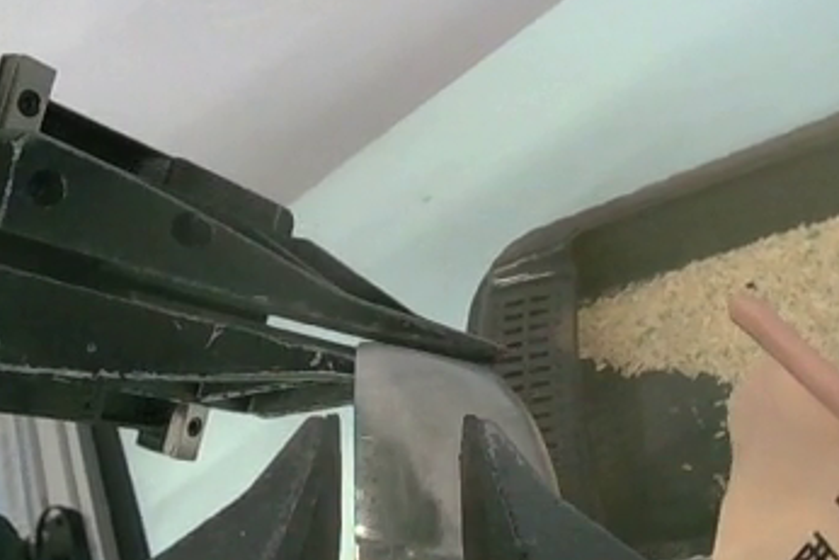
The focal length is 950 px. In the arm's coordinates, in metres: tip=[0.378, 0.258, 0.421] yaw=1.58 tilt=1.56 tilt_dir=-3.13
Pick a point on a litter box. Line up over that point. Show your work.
Litter box: pixel (638, 444)
Where the gripper would land: (447, 487)
Offset right in the image ≈ -0.028 m (as if seen from straight overhead; perspective puts the point's pixel right of the landing spot)
Offset up in the image ≈ 0.222 m
Image right, in the arm's axes = (cos(yaw), sin(yaw)) = (cos(1.58), sin(1.58)) = (-0.009, 1.000)
Image up, in the arm's axes = (-sin(yaw), cos(yaw)) = (-1.000, -0.009)
Move = offset right × image right + offset up × image up = -0.028 × (-0.009, 1.000) + 0.222 × (-1.000, -0.009) = (-0.222, -0.030) m
Target = tip + move = (0.378, 0.258) + (-0.222, -0.030) = (0.156, 0.228) m
Length of the move = √((-0.222)² + (-0.030)²) = 0.224 m
Lined up to begin with (within 0.02 m)? 0.224 ≥ 0.02, so no
